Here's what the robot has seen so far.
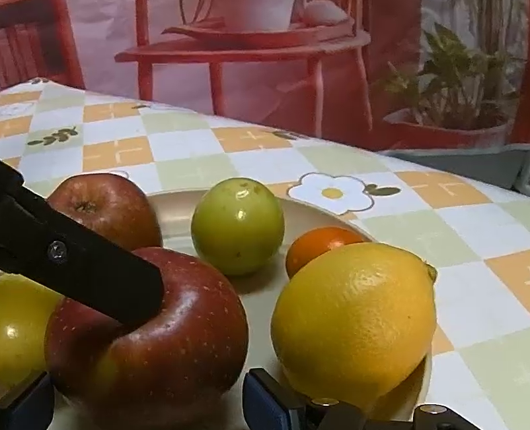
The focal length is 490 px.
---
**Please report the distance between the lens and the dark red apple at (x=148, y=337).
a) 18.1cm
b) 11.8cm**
b)

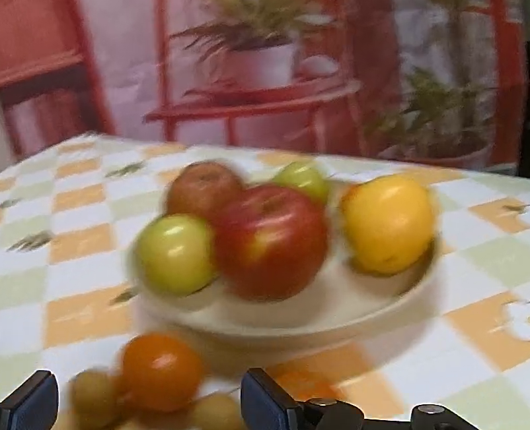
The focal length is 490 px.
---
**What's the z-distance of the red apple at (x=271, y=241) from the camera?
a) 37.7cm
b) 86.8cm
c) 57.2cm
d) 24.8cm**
d)

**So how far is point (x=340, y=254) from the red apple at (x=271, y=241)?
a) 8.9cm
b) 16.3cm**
a)

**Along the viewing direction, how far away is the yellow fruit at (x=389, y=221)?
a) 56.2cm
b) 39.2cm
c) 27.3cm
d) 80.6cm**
c)

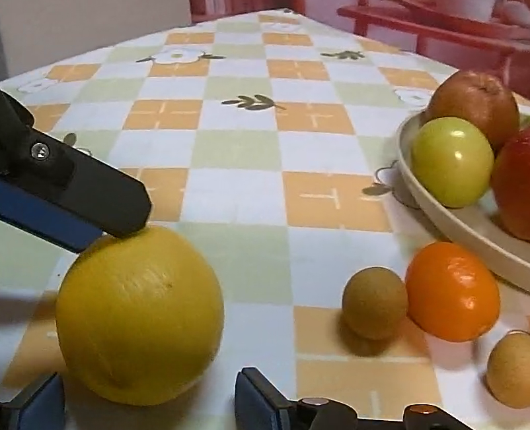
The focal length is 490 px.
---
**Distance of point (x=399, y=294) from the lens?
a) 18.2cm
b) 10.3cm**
a)

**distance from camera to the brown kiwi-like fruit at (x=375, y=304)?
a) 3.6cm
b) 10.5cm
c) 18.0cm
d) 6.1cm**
c)

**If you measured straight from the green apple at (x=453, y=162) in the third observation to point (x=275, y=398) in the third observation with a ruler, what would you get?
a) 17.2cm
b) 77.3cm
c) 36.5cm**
a)

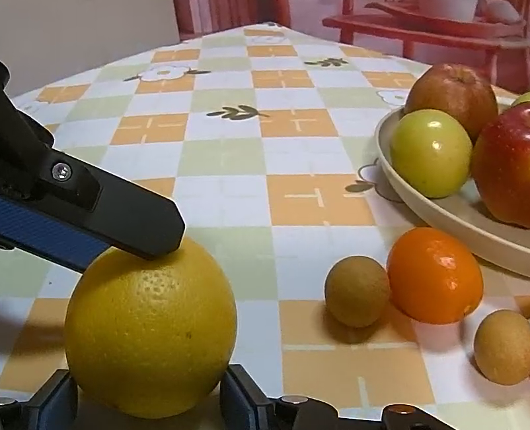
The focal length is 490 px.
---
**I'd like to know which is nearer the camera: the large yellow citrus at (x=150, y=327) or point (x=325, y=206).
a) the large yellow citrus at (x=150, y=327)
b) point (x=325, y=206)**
a)

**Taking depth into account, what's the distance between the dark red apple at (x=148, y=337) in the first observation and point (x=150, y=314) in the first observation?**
0.6cm

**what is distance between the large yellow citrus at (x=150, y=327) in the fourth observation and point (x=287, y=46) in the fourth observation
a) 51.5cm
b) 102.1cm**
a)

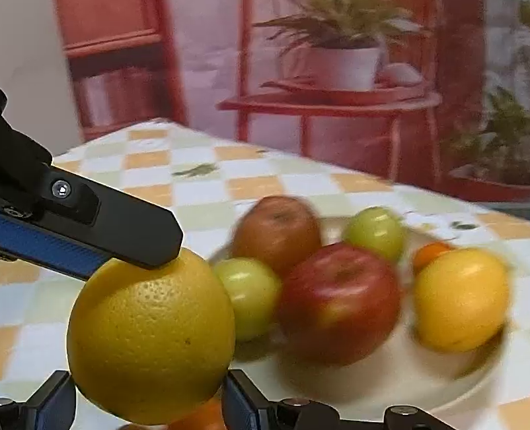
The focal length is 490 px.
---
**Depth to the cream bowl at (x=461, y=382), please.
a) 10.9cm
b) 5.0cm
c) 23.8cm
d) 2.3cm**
c)

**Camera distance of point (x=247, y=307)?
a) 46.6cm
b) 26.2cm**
b)

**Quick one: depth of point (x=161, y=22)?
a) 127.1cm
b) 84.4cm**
b)

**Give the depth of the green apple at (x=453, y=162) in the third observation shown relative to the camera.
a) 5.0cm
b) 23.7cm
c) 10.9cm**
b)

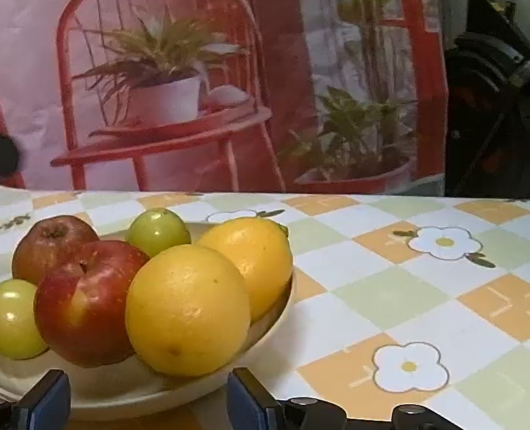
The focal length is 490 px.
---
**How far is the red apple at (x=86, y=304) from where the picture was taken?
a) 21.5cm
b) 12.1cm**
a)

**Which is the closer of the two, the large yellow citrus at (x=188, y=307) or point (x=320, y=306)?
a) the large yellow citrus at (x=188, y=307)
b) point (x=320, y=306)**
a)

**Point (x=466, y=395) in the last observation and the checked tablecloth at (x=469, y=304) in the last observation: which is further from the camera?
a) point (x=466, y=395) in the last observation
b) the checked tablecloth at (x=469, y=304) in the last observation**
b)

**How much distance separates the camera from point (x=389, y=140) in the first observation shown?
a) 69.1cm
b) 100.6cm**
b)

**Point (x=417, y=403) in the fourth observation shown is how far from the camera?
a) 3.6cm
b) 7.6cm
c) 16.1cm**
c)

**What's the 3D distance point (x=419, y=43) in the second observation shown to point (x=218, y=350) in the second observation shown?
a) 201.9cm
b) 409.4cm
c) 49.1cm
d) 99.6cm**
d)

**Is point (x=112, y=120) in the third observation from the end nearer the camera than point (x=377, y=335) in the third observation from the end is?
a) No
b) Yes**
a)

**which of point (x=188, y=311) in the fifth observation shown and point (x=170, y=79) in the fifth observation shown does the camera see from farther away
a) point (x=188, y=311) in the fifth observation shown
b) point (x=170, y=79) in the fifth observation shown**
b)

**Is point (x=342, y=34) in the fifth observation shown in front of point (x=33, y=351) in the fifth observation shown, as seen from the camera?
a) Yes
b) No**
b)

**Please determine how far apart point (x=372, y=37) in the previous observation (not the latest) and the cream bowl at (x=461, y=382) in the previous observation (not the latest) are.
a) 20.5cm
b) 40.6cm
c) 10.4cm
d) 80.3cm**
d)

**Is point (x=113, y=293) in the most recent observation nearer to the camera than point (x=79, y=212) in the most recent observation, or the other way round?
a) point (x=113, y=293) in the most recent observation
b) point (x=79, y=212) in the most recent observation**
a)

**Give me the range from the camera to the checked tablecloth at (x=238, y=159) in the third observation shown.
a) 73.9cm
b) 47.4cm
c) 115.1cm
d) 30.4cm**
d)

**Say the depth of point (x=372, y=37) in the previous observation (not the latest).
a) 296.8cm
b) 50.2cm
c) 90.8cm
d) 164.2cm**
c)

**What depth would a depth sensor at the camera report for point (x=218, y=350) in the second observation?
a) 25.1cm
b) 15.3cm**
a)

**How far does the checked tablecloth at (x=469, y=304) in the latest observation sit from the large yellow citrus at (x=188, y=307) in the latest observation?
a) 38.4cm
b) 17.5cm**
b)

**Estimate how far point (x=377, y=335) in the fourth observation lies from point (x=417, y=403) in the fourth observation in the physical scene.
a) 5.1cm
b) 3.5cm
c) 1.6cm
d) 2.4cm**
b)

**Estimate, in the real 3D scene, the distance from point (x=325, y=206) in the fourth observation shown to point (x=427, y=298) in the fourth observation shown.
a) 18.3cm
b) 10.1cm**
b)

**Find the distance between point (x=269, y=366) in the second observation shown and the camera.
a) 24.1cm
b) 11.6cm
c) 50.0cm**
a)

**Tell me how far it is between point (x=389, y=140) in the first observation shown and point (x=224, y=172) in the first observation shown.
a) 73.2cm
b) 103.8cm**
a)

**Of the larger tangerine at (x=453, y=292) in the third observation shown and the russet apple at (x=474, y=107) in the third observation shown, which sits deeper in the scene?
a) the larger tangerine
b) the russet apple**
b)

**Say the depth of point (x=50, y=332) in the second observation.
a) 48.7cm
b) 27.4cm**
b)

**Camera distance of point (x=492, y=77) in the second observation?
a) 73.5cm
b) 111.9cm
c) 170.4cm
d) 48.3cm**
b)

